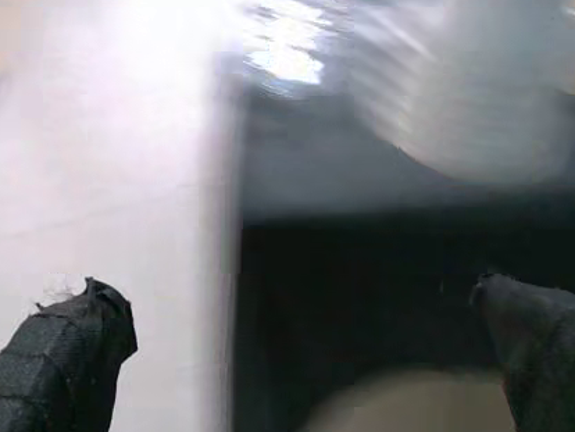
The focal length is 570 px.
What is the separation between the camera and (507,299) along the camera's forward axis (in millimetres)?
95

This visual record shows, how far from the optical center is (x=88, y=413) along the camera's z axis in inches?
3.02

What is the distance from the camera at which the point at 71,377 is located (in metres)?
0.074

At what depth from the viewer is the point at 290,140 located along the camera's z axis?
0.340 m

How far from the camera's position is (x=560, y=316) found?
0.081 meters

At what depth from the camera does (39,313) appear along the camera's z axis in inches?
3.33
